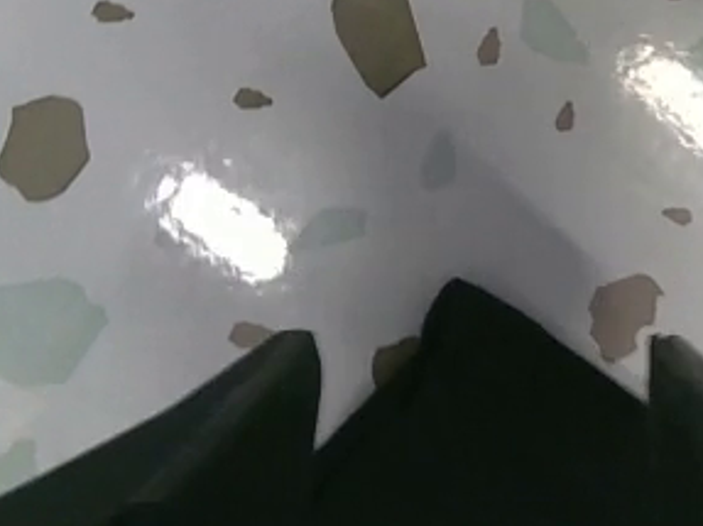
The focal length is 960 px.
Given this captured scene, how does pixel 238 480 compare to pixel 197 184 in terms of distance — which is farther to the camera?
pixel 197 184

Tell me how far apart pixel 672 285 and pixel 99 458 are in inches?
4.06

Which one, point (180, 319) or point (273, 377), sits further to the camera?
point (180, 319)

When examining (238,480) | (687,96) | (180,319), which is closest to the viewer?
(238,480)

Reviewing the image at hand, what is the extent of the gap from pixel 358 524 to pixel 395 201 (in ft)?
0.19

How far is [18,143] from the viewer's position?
0.17 meters

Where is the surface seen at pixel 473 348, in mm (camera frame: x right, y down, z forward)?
(22, 15, 170)

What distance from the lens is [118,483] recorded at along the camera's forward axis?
94mm

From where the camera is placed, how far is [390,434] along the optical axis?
0.17m

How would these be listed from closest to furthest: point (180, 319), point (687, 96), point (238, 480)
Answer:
point (238, 480) → point (687, 96) → point (180, 319)

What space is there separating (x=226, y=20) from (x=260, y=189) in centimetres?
2.9

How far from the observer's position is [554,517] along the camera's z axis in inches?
6.77

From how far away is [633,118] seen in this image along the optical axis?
0.517ft

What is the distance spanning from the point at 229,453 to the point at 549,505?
0.08 meters

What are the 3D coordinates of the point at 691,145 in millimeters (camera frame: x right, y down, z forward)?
(59, -20, 157)

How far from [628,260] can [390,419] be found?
51 millimetres

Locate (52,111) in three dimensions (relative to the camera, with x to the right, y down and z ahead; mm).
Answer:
(-49, -26, 171)

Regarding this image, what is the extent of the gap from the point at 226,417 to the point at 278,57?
0.239 feet

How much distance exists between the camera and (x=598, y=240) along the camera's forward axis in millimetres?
164

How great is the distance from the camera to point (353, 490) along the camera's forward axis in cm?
17.7

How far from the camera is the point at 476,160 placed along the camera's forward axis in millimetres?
163

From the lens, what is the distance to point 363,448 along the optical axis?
0.576 feet

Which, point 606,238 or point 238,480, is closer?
point 238,480
